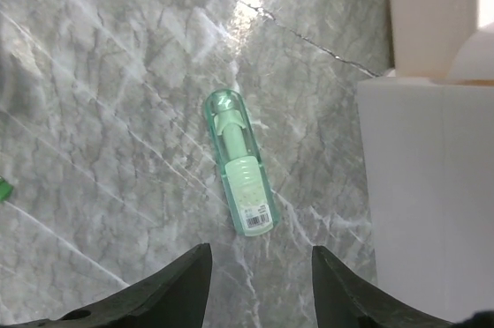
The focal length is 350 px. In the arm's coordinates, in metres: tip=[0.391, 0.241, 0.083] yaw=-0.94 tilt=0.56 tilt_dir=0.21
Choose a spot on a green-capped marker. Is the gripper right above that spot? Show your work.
Green-capped marker: at (241, 184)
Where the gripper would land: (238, 207)
Gap right in the picture ≈ 0.002 m
Gap up in the picture ≈ 0.013 m
Picture right, in the arm's axes = (cos(yaw), sin(yaw)) = (cos(-0.94), sin(-0.94)) = (0.590, -0.808)
Picture up, in the arm's axes = (-sin(yaw), cos(yaw)) = (0.808, 0.590)
Move = gap right * picture right + gap up * picture up = 0.002 * (0.590, -0.808) + 0.013 * (0.808, 0.590) = (0.012, 0.006) m
Goal = tip + move = (0.391, 0.241) + (0.012, 0.006) = (0.403, 0.247) m
Length of the move = sqrt(0.012^2 + 0.006^2) = 0.013 m
Lined up (within 0.02 m)? 0.013 < 0.02, so yes
